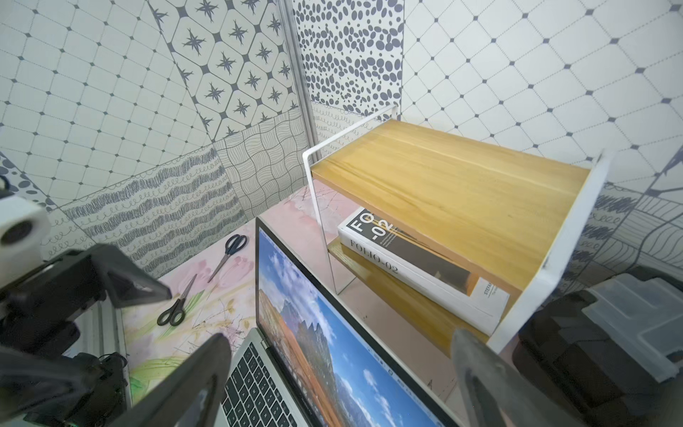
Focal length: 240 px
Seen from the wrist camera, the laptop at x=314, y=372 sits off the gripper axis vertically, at 198 mm down.
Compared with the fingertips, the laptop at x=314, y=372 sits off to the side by 30 mm to the left.
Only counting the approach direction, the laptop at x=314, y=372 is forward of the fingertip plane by 109 mm.
